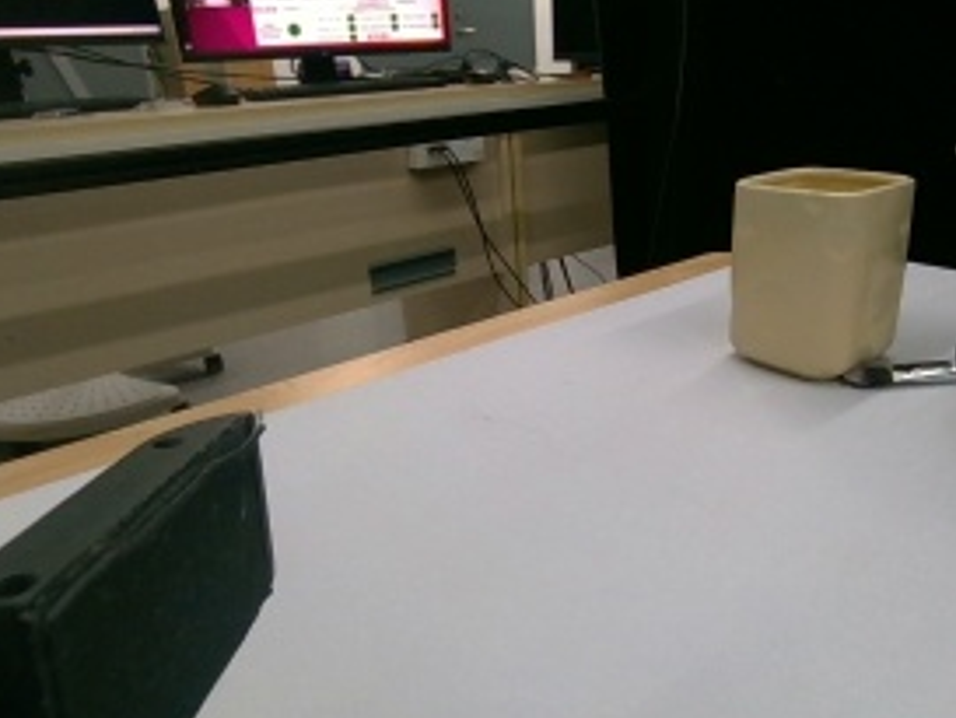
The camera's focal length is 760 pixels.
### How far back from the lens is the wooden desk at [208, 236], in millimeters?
1359

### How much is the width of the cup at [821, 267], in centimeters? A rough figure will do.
10

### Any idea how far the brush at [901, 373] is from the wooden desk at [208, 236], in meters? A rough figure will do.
1.26

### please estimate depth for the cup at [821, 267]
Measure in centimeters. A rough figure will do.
42

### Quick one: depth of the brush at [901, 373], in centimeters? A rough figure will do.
44

